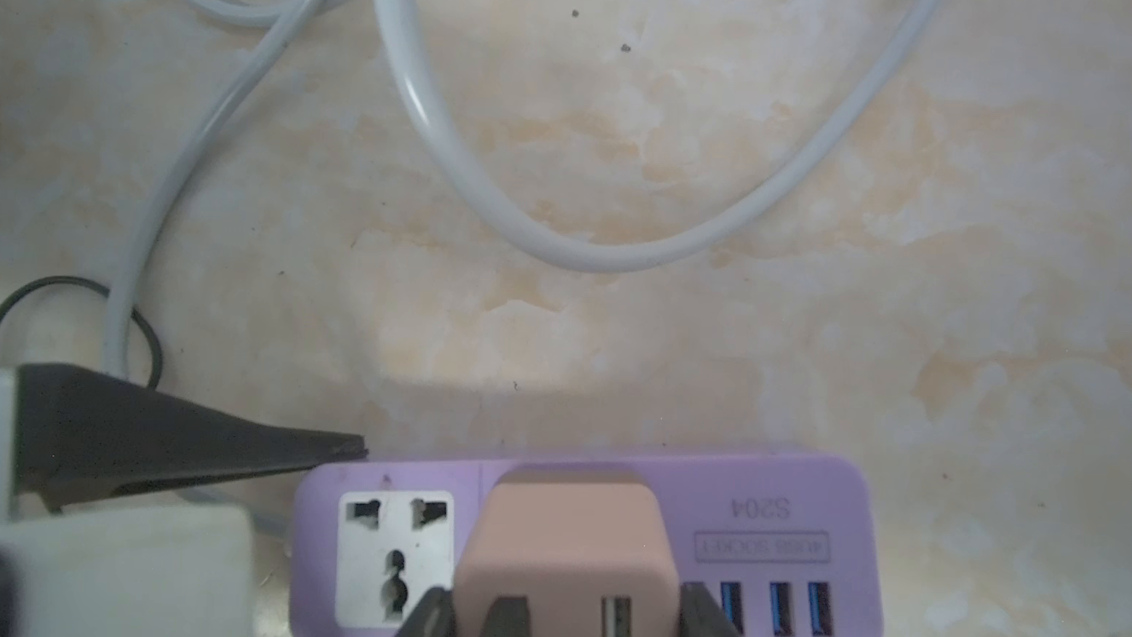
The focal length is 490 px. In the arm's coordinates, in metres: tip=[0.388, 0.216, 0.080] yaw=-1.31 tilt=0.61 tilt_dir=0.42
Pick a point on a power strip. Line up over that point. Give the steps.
Power strip: pixel (781, 531)
Going straight down, the gripper lands at: (568, 585)
Gap right in the image ≈ 0.049 m
Gap up in the image ≈ 0.004 m
Image right, in the arm's axes = (cos(yaw), sin(yaw)) = (cos(-1.31), sin(-1.31)) = (0.258, -0.966)
Image up, in the arm's axes = (-sin(yaw), cos(yaw)) = (0.966, 0.258)
Move = gap right × image right + gap up × image up = 0.049 × (0.258, -0.966) + 0.004 × (0.966, 0.258) = (0.017, -0.046) m
Target = tip + move = (0.388, 0.216) + (0.017, -0.046) = (0.405, 0.170) m
Length of the move = √(0.017² + (-0.046)²) = 0.049 m
Lined up before the move (within 0.02 m)? 0.049 ≥ 0.02, so no
